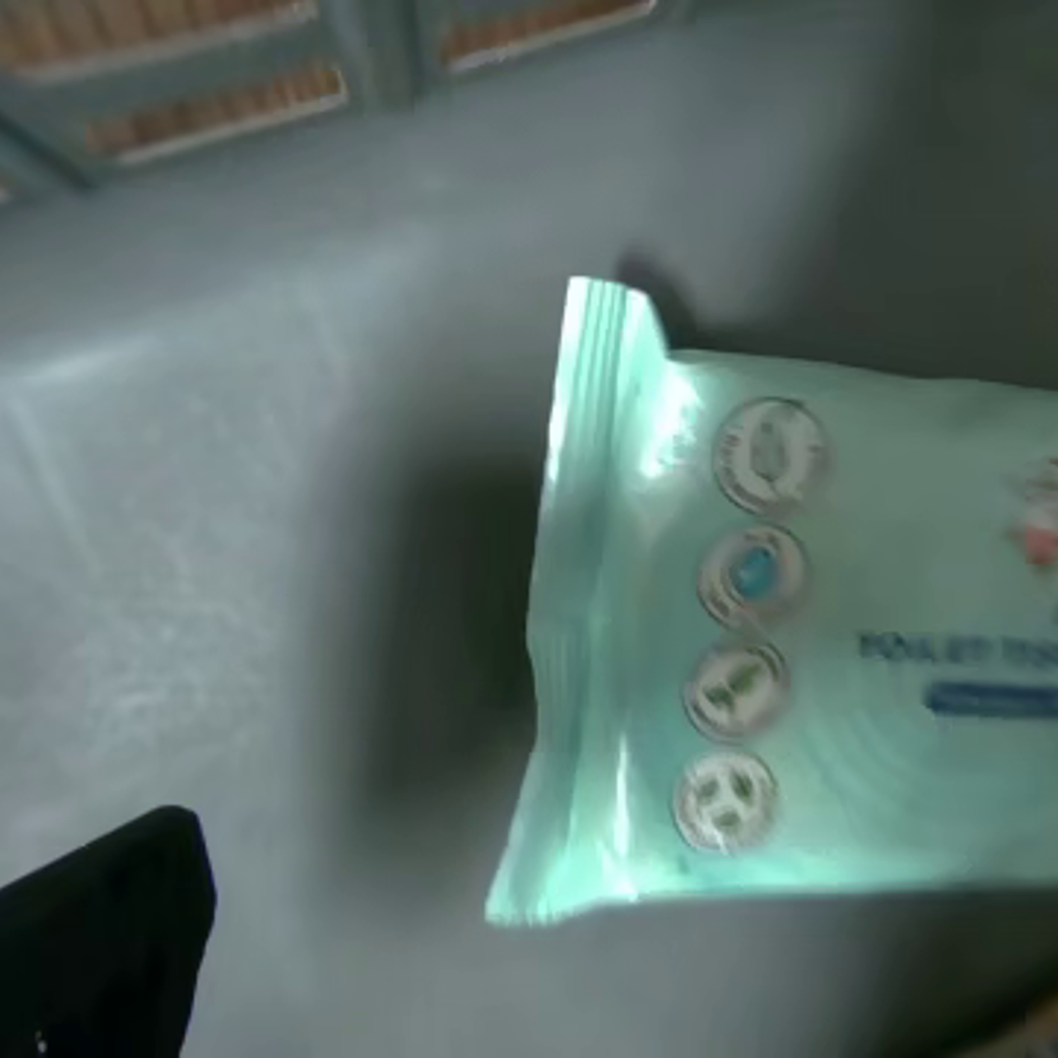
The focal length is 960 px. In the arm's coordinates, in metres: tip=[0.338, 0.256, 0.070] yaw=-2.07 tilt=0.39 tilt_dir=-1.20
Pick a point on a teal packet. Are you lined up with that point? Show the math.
Teal packet: at (933, 618)
Spot straight below the gripper: (579, 730)
Error right in the image ~ 0.049 m
Error up in the image ~ 0.015 m
Image right, in the arm's axes = (cos(yaw), sin(yaw)) = (cos(-2.07), sin(-2.07)) = (-0.479, -0.878)
Image up, in the arm's axes = (-sin(yaw), cos(yaw)) = (0.878, -0.479)
Move = error right * image right + error up * image up = 0.049 * (-0.479, -0.878) + 0.015 * (0.878, -0.479) = (-0.010, -0.050) m
Goal = tip + move = (0.338, 0.256) + (-0.010, -0.050) = (0.328, 0.206) m
Distance to move = sqrt((-0.010)**2 + (-0.050)**2) = 0.051 m
Lined up (within 0.02 m)? 0.051 >= 0.02, so no
